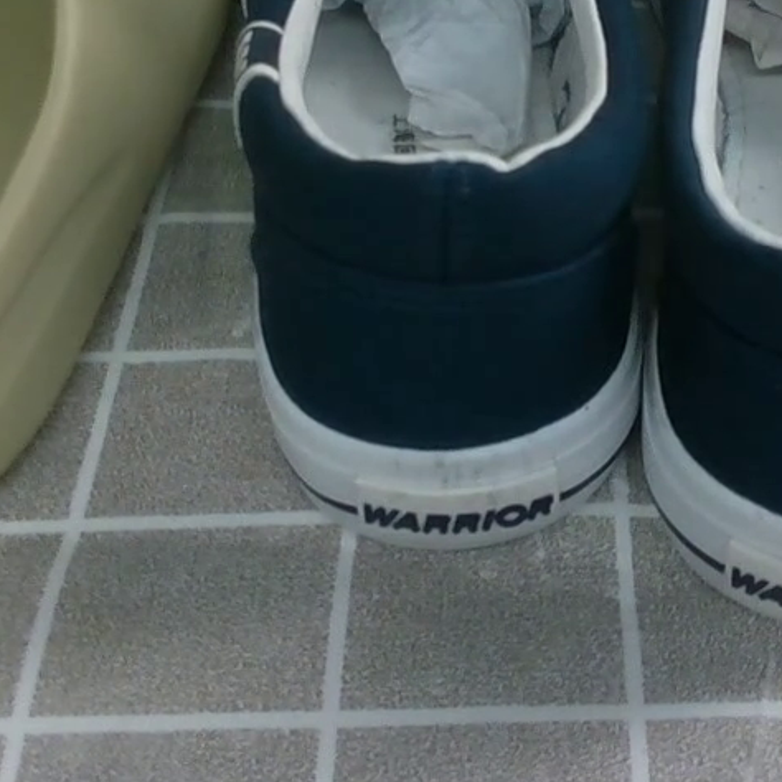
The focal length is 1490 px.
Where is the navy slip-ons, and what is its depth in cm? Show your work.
Position in the image: (444, 299)
Endpoints: (239, 138), (649, 96)
Size in pixels = √((649 - 239)² + (138 - 96)²) = 412 px
Real size ≈ 6.9 cm
Depth = focal length × real size / size in pixels = 1490 × 6.9 / 412 = 25.0 cm
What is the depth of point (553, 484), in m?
0.27
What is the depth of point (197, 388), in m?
0.32
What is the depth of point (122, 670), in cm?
26.8
